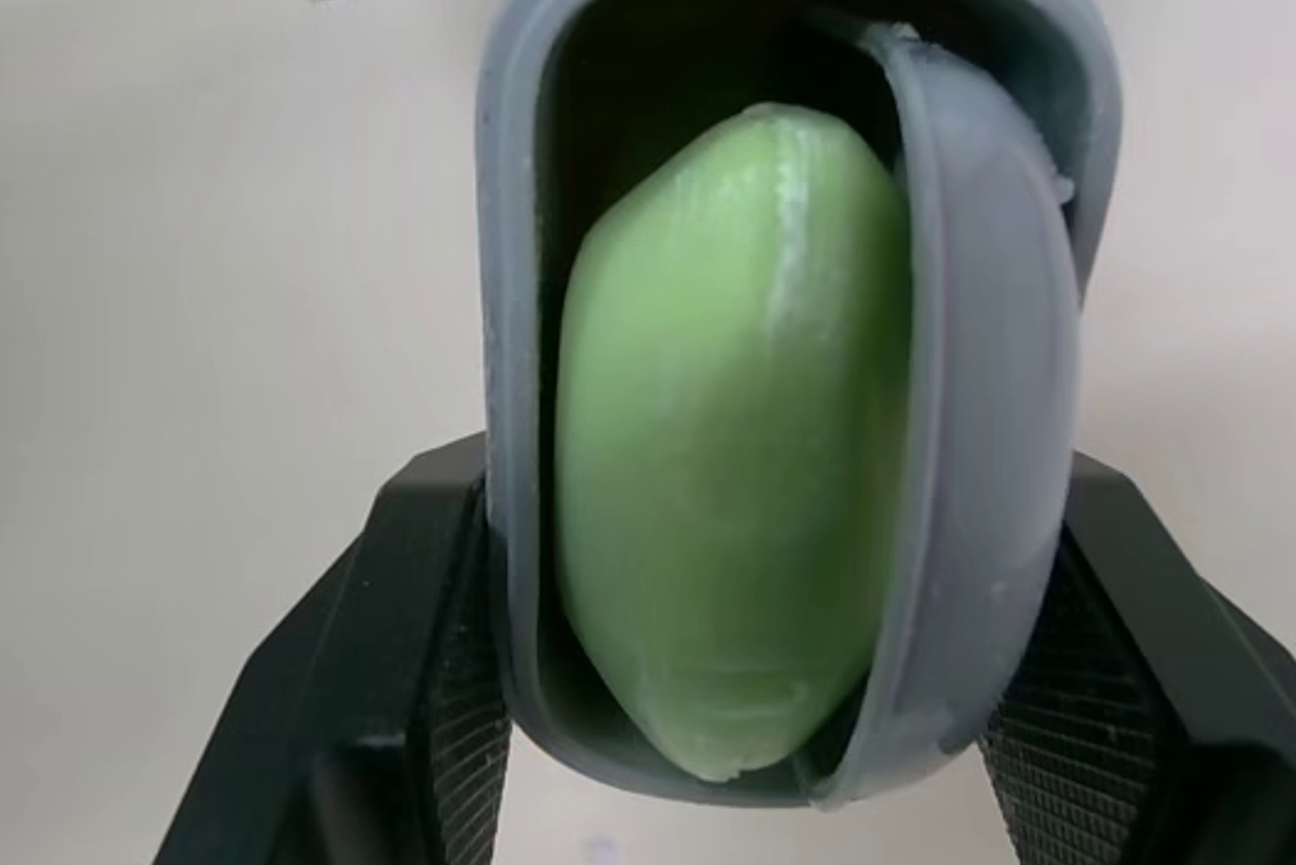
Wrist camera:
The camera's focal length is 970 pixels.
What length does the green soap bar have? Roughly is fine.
4 cm.
